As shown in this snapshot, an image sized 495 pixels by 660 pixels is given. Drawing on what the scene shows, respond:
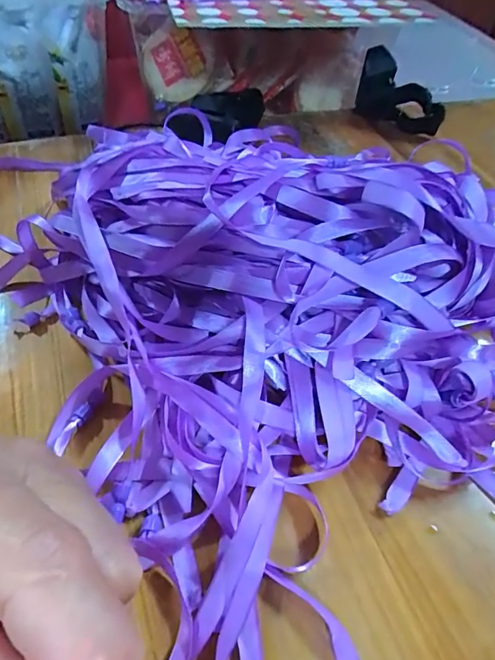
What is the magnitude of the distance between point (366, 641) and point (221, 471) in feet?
0.295

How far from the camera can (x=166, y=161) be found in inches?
10.43

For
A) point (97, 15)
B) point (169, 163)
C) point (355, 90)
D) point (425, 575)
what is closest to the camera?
point (425, 575)

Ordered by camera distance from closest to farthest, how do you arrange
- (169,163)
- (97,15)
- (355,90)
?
(169,163), (97,15), (355,90)

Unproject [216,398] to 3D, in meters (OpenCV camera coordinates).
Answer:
(-0.015, 0.033, 0.213)

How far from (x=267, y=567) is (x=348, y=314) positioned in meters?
0.122

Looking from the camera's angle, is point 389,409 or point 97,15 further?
point 97,15

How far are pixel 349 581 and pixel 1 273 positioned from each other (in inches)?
10.70

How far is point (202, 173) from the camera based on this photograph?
25.9 centimetres

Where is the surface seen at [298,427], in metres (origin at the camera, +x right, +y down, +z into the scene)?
(0.026, 0.049, 0.218)

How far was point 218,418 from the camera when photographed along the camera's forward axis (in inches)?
8.16

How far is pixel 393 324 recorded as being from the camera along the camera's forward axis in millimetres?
207

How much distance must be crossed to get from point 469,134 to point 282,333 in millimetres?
409

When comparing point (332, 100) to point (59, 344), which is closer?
point (59, 344)

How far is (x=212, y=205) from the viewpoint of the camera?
9.26 inches

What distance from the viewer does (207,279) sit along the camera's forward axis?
23.6 centimetres

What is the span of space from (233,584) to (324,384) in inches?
3.80

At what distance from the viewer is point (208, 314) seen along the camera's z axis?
0.237 m

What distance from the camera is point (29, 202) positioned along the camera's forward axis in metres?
0.358

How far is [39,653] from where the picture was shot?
0.256 ft

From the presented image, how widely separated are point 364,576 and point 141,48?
1.623ft

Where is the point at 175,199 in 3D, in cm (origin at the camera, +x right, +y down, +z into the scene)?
(-4.1, -7.4, 25.0)

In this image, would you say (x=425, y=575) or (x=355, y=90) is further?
(x=355, y=90)
